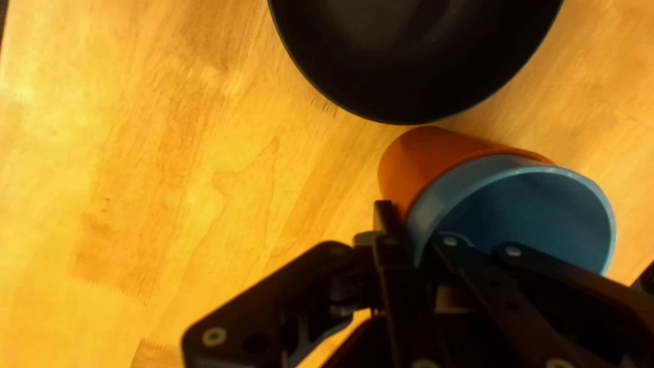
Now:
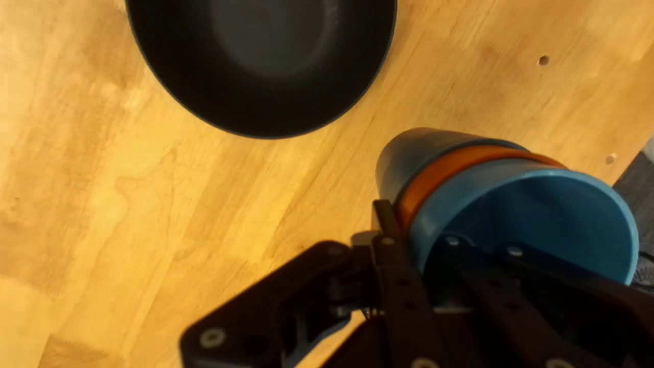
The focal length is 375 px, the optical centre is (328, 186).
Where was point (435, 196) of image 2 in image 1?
moved
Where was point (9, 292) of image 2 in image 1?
[99, 297]
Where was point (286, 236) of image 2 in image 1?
hidden
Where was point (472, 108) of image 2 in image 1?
[602, 79]
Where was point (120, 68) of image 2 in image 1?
[222, 48]
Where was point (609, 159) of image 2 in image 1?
out of view
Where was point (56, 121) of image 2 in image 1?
[150, 112]
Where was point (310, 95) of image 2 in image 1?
[435, 72]
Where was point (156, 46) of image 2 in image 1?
[286, 21]
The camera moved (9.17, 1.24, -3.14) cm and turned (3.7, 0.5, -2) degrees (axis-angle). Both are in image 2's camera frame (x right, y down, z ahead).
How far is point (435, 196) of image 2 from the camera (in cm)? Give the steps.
In image 1: it moved, so can't triangulate
Depth by eye: about 13.7 cm
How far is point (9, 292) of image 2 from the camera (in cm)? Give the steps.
In image 1: (99, 297)
Lens distortion: small
Without the rotation = (99, 297) rotated by (-3.7, -0.5, 2) degrees = (85, 316)
Disparity in x = 85 - 9 = 76 px
Pixels from centre = 85 - 328 = -243 px
Depth = (focal length * move right - pixels from centre * move ahead) / disparity = (375 * 9.17 - (-243) * (-3.14)) / 76 = (3438.75 - 763.02) / 76 = 2675.73 / 76 = 35.2 cm
